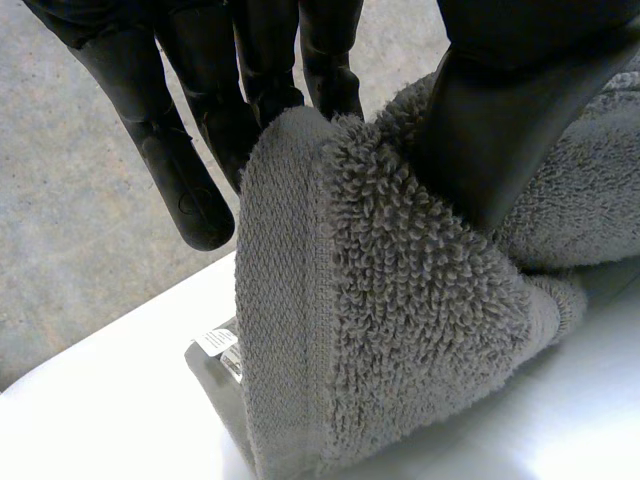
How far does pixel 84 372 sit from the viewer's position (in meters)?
0.455

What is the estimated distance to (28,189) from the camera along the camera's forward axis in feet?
1.761

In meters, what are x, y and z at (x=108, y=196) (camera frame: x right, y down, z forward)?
(-0.313, -0.069, 0.574)

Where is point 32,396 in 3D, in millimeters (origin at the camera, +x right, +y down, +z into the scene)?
(-340, 181, 459)

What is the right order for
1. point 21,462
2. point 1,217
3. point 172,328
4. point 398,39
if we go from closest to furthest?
point 21,462 → point 172,328 → point 1,217 → point 398,39

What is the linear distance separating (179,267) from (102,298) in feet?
0.390

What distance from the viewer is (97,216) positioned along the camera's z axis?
0.572 m

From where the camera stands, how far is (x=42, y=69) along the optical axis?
20.73 inches

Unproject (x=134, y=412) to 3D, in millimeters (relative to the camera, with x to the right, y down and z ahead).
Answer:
(-155, 141, 324)

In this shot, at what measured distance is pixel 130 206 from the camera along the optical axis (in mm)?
587

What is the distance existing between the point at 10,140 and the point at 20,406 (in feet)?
1.123

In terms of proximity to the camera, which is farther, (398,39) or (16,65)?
(398,39)

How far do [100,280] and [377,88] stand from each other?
0.568 metres

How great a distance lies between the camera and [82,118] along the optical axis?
1.806 feet

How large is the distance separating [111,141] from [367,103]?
0.431 meters

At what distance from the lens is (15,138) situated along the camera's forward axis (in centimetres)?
52.5

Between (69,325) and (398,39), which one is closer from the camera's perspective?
(69,325)

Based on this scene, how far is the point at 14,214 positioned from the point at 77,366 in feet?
0.761

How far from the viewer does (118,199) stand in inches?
22.83

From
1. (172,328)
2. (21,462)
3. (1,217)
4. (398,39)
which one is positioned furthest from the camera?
(398,39)

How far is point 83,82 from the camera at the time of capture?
1.791ft

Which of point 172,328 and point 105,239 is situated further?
point 105,239

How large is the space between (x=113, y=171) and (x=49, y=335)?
25.7cm
